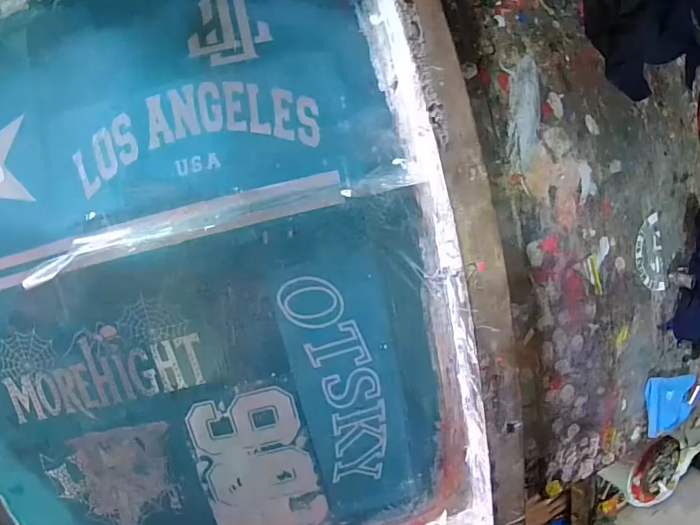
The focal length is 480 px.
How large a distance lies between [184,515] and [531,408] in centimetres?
29.5

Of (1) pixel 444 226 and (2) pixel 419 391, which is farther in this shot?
(2) pixel 419 391

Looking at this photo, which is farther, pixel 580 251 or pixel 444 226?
pixel 580 251

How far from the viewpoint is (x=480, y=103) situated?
33.1cm

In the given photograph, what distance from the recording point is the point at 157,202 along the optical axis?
290mm

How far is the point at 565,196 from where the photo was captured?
354mm

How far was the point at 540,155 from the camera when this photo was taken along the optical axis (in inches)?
13.58

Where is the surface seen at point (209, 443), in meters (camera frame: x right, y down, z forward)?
(-0.100, 0.132, 0.318)

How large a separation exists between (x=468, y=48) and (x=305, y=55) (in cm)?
12.4

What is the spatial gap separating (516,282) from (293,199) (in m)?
0.183

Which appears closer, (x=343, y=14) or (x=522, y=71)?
(x=343, y=14)

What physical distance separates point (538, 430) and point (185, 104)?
37.9 centimetres

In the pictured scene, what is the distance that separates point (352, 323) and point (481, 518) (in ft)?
0.683

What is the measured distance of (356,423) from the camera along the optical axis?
338mm

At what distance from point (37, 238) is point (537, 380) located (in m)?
0.397

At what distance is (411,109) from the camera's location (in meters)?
0.301

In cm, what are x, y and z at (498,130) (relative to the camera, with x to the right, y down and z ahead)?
(11.3, -9.7, 33.5)

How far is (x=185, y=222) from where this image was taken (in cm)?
29.4

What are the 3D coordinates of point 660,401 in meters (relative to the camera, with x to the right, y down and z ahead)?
(0.315, 0.137, 0.390)

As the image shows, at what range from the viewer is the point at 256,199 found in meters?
0.303

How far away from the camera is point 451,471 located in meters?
0.362
